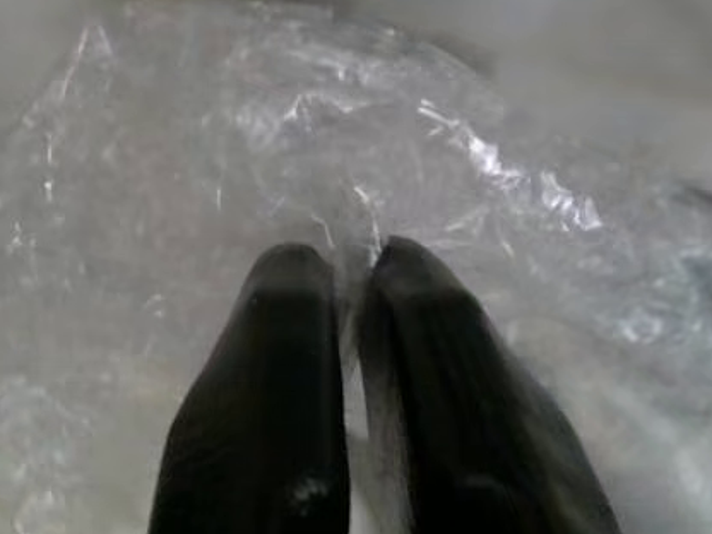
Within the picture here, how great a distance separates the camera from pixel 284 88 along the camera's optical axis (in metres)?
0.115

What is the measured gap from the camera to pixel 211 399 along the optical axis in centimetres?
6.5

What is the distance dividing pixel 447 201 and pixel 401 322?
49 mm

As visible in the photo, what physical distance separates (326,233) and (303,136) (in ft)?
0.076

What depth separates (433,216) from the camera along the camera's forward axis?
0.118 m

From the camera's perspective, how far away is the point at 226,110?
0.385 ft

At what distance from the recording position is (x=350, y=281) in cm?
9.8

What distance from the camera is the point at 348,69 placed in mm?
115

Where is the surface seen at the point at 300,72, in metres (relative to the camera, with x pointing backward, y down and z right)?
(-0.115, -0.033, -0.009)

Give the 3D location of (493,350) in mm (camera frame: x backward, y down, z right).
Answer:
(-71, 8, 14)

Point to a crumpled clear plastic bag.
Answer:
[166,305]

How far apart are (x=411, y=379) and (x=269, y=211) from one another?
53mm

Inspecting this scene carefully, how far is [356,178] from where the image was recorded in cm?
11.0

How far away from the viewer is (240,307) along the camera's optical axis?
0.077m

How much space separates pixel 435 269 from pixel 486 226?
4.3 cm
